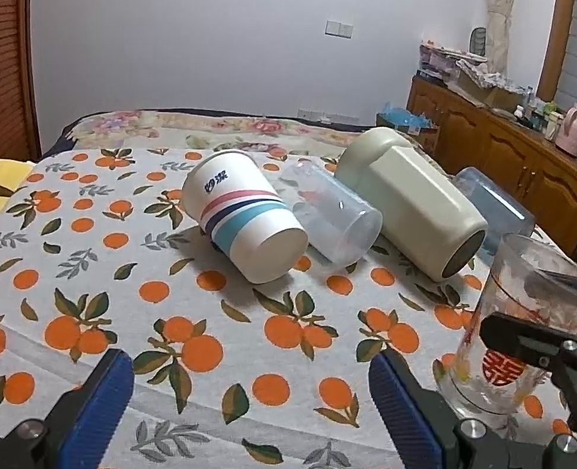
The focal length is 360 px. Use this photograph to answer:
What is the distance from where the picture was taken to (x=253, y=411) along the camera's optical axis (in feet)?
0.569

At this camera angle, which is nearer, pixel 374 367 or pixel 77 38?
pixel 374 367

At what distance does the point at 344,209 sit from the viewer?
27.1 cm

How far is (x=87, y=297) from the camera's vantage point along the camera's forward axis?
8.34 inches

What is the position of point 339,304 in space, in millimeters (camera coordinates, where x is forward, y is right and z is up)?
(255, 37, -50)

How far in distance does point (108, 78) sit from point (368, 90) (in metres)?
1.631

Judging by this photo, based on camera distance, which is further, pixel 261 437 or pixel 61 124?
pixel 61 124

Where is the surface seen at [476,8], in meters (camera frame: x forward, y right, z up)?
(1.991, 1.394, 1.640)

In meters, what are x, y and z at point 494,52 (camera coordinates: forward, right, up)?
(1.786, 1.297, 1.135)

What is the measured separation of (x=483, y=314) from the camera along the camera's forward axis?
0.518 feet

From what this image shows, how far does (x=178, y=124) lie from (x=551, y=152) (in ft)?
5.137

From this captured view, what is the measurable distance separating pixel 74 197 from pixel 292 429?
28.4 centimetres

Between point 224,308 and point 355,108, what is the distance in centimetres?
231.6

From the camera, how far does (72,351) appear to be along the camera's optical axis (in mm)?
176

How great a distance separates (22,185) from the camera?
30.3 cm

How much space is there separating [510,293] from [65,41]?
2.307 metres

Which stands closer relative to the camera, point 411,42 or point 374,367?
point 374,367

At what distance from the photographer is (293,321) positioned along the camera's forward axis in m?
0.233

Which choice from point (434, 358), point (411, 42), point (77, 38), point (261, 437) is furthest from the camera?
point (411, 42)

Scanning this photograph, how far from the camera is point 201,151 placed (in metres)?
0.428

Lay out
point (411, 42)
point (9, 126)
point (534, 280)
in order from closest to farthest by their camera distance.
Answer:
point (534, 280)
point (9, 126)
point (411, 42)

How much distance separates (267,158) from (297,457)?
0.356m

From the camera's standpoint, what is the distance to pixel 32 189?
301 millimetres
